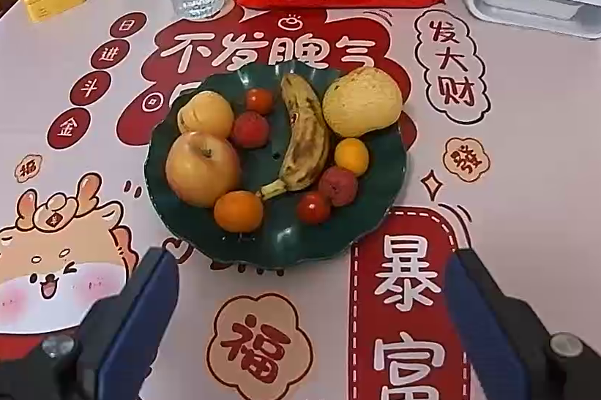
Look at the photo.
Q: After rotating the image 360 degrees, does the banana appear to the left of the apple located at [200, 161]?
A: no
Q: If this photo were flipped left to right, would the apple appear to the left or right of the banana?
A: right
